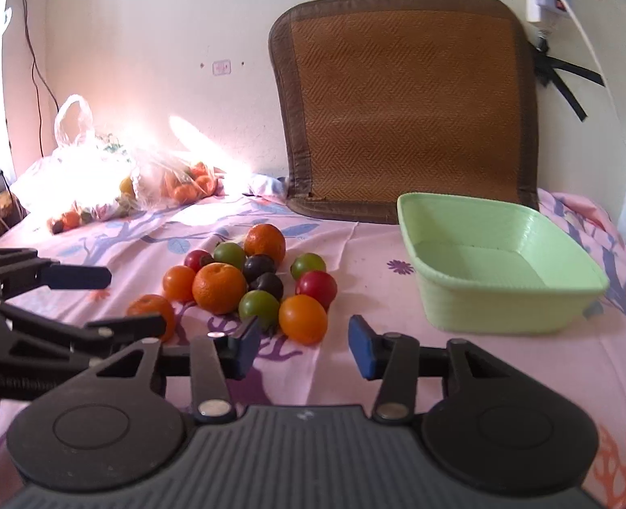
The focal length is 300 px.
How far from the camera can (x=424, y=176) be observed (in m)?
0.413

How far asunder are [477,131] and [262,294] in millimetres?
366

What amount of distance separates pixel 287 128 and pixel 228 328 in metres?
0.340

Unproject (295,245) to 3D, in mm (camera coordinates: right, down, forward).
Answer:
(-18, -9, 309)

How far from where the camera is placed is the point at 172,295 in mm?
223

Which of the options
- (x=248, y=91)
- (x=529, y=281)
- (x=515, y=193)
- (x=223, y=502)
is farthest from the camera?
(x=248, y=91)

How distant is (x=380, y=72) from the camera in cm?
35.7

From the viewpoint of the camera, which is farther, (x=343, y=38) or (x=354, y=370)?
(x=343, y=38)

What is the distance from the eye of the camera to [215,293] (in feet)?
0.679

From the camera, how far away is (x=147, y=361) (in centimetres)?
7.1

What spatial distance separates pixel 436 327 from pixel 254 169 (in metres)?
0.403

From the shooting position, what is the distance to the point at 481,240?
0.297m

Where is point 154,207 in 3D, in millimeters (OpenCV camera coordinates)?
(-241, -72, 412)

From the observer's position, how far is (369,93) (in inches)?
14.87

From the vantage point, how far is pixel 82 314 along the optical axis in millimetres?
205

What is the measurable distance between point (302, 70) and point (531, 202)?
394 millimetres

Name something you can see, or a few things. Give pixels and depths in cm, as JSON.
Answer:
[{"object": "green basket", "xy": [508, 293], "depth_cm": 15.1}, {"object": "woven cushion", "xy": [407, 100], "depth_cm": 36.6}]

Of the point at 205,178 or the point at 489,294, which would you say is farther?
the point at 205,178
